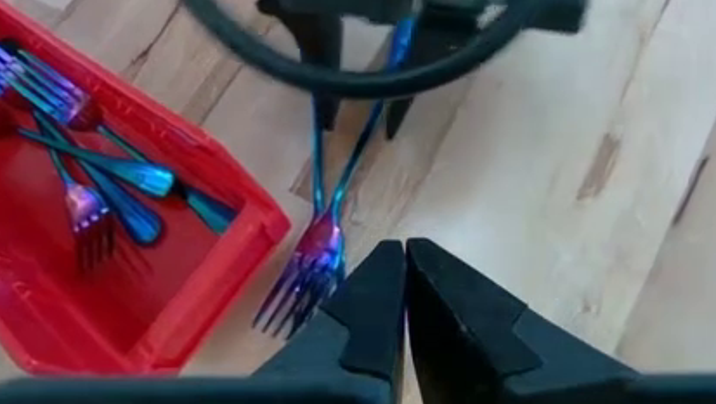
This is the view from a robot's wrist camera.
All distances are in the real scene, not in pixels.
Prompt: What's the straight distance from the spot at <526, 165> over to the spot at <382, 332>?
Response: Looks like 9.5 inches.

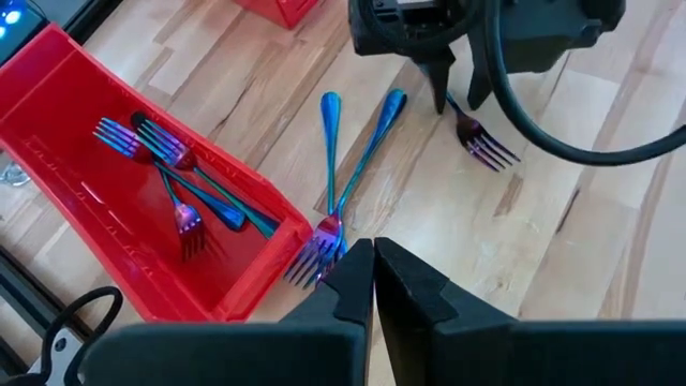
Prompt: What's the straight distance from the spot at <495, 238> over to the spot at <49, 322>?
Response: Looks like 14.9 inches.

